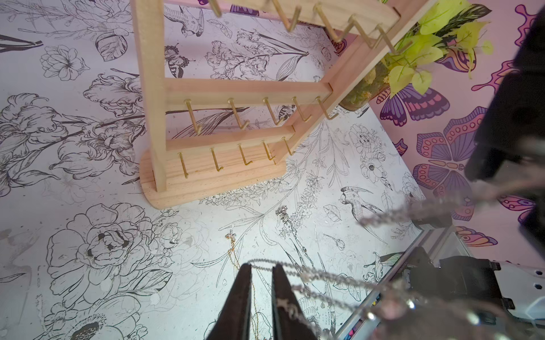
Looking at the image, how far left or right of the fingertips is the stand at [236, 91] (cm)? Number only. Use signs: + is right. -2.5
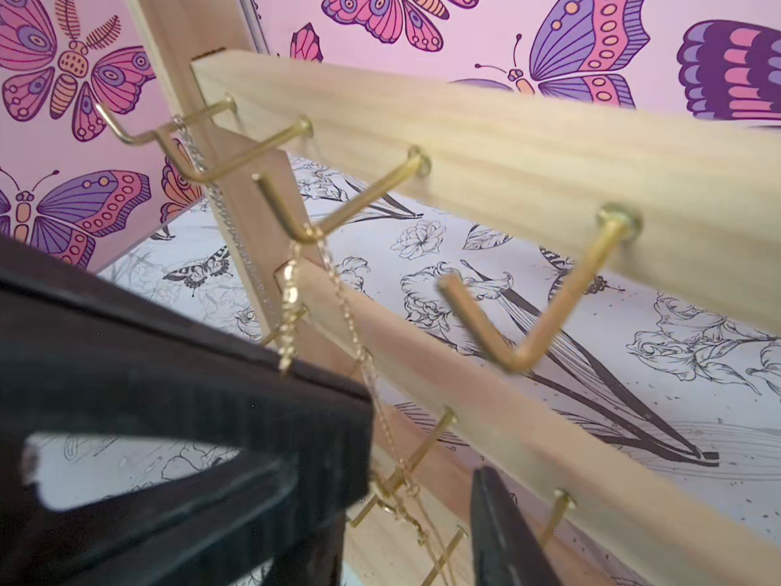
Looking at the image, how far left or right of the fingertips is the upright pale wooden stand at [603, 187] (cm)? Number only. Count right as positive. 3.1
